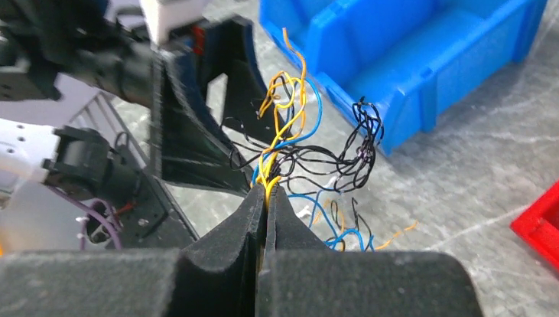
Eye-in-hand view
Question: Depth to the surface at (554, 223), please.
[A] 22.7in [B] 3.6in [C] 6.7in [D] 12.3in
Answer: [D]

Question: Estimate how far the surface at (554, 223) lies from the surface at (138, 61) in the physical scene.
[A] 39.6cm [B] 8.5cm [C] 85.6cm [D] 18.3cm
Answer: [A]

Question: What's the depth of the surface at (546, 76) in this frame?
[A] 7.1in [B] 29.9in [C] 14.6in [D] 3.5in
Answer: [C]

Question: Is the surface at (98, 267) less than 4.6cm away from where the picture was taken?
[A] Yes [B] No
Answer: [A]

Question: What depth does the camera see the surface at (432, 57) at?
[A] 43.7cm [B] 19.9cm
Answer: [A]

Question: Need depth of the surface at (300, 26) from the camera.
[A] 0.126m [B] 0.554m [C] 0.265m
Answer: [B]

